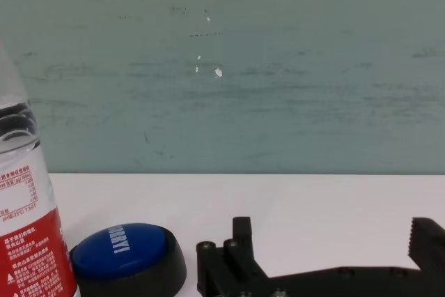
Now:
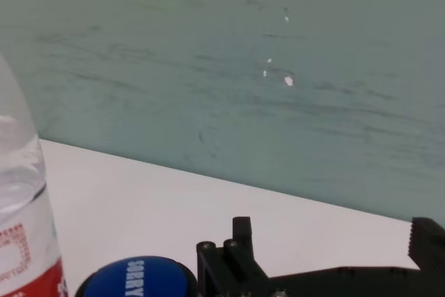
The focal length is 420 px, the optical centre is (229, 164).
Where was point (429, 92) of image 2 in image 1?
[332, 62]
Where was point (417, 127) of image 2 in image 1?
[329, 93]
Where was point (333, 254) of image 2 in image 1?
[282, 206]
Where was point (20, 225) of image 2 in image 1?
[27, 167]
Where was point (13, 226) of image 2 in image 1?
[21, 167]
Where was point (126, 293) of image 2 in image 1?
[113, 247]
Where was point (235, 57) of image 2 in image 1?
[168, 59]
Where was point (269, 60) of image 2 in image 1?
[199, 57]
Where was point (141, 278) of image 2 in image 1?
[124, 234]
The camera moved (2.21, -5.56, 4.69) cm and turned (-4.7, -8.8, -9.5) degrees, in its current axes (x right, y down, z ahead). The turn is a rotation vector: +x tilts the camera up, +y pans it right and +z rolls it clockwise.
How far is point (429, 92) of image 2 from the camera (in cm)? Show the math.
In image 1: (332, 62)
Lens distortion: small
Without the rotation = (332, 62) rotated by (4.7, 8.8, 9.5) degrees = (427, 44)
Parallax in y = 44 - 92 = -48 px
Pixels from centre = 44 - 164 = -120 px
Depth = (focal length * move down - pixels from centre * move ahead) / parallax = (420 * (-5.56) - (-120) * 4.69) / (-48) = (-2335.2 - (-562.8)) / (-48) = -1772.4 / (-48) = 36.9 cm
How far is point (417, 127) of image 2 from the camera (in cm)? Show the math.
In image 1: (329, 93)
Lens distortion: small
Without the rotation = (329, 93) rotated by (4.7, 8.8, 9.5) degrees = (417, 77)
Parallax in y = 77 - 127 = -50 px
Pixels from centre = 77 - 164 = -87 px
Depth = (focal length * move down - pixels from centre * move ahead) / parallax = (420 * (-5.56) - (-87) * 4.69) / (-50) = (-2335.2 - (-408.03)) / (-50) = -1927.17 / (-50) = 38.5 cm
